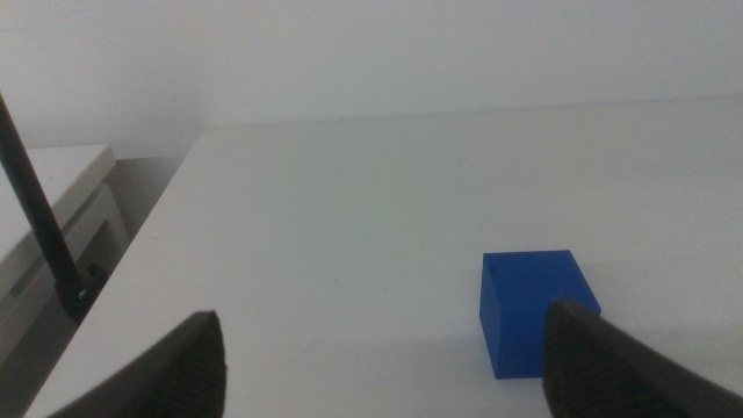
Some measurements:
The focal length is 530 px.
Prompt: Check whether the dark rod sits less than 28 cm away from the jaw tips.
A) Yes B) No
Response: B)

Prompt: L/R offset to the blue cube from the tips?
A) right by 8.5 cm B) left by 8.5 cm
Response: A)

Prompt: Would the blue cube remain out ahead of the end effector after it moves 20 cm forward?
A) Yes B) No
Response: B)

